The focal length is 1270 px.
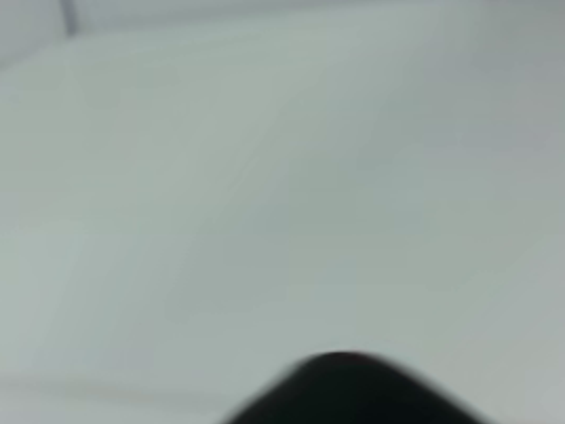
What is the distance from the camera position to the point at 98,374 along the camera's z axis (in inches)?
19.77

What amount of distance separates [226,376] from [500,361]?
100 millimetres

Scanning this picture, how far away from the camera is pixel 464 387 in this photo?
1.428 feet

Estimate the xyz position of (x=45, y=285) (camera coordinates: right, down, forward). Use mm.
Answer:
(-115, 36, 611)

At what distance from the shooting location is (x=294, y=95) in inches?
33.15

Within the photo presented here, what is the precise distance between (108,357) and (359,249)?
125 mm

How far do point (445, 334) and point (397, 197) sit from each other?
155mm

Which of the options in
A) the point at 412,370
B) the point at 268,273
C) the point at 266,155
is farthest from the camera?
the point at 266,155

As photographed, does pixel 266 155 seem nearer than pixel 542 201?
No

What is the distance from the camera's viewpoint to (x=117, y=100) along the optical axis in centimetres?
93.9

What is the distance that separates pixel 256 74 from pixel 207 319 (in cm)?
41.5

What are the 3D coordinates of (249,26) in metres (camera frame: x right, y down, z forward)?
(-0.027, -0.157, 1.078)

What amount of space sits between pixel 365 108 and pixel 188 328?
0.291 meters

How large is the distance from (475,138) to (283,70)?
0.838ft

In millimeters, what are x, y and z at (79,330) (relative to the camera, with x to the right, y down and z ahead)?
(-88, 52, 551)

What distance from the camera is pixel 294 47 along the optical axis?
3.184ft

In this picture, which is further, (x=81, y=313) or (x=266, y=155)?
(x=266, y=155)

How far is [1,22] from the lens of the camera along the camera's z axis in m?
1.112

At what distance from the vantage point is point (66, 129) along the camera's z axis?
891mm

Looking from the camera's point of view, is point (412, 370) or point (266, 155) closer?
point (412, 370)

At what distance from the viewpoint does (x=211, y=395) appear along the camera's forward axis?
46.7cm

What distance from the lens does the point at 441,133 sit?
0.700m

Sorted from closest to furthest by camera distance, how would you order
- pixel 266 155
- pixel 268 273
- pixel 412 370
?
pixel 412 370, pixel 268 273, pixel 266 155
